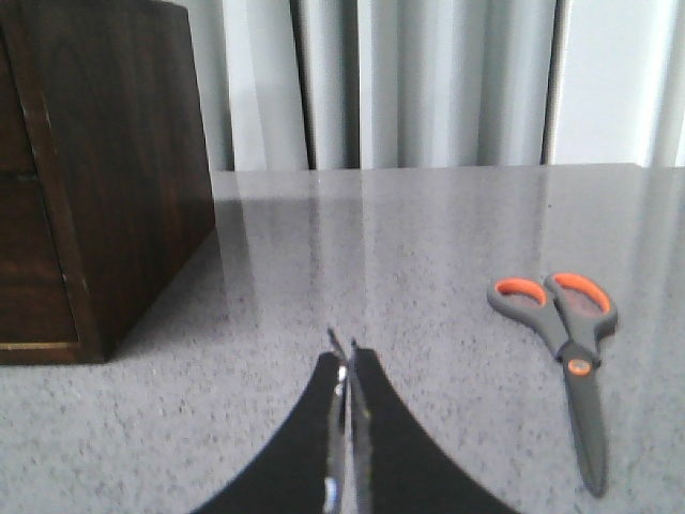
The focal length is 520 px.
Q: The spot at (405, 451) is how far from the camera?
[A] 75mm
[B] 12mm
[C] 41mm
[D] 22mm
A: A
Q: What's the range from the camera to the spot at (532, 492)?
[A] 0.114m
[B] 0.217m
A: B
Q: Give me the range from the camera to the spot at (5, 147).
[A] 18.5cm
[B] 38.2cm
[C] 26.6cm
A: C
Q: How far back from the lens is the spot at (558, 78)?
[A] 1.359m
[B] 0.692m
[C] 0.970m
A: B
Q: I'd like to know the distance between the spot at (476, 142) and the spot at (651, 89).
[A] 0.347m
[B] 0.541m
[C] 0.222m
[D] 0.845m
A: C
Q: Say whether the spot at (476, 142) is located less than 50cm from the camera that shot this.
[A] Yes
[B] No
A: B
